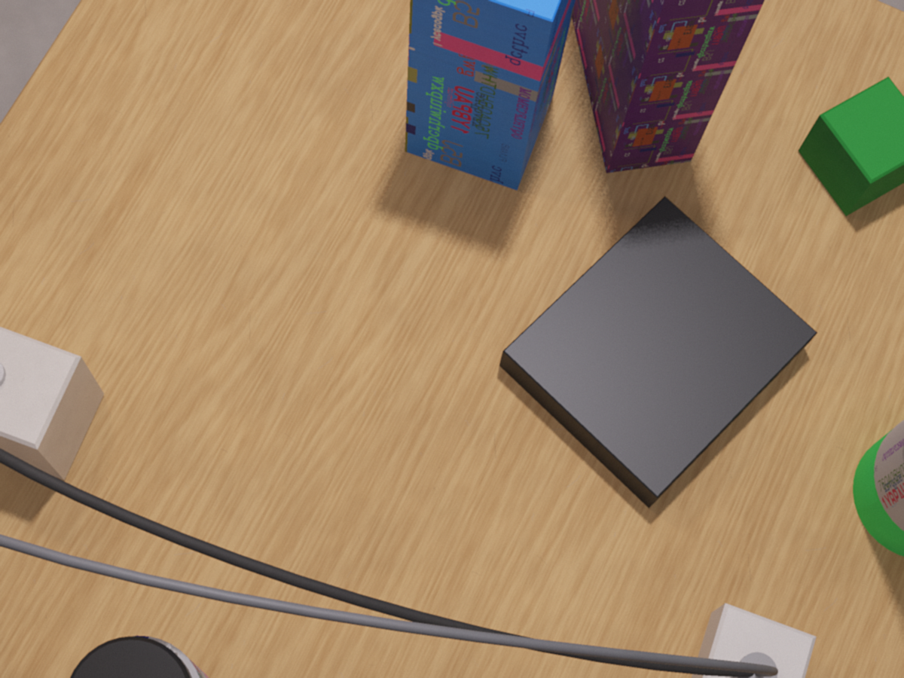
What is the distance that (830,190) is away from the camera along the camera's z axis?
92.2 centimetres

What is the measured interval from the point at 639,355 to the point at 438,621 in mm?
245

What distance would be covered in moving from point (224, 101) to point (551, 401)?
0.920 feet

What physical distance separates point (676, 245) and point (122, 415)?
0.338 meters

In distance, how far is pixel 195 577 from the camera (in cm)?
83.4

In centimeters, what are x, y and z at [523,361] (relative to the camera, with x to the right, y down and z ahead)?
(4.1, 1.3, 85.3)

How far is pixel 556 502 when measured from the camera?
2.812ft

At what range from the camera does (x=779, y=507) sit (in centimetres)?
86.2

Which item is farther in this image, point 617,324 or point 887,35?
point 887,35

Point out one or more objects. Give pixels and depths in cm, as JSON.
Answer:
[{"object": "box", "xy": [656, 350], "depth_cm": 85.9}]

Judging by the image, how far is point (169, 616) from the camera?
82.7 centimetres

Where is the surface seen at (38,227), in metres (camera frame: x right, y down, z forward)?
(-0.248, -0.067, 0.896)

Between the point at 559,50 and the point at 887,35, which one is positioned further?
the point at 887,35

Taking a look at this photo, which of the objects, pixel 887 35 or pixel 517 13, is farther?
pixel 887 35

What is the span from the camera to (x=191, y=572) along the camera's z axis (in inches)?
32.89

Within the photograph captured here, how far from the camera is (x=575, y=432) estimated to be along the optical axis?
85.9 centimetres

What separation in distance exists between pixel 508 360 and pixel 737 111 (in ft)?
0.756

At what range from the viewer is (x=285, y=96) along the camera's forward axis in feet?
3.056
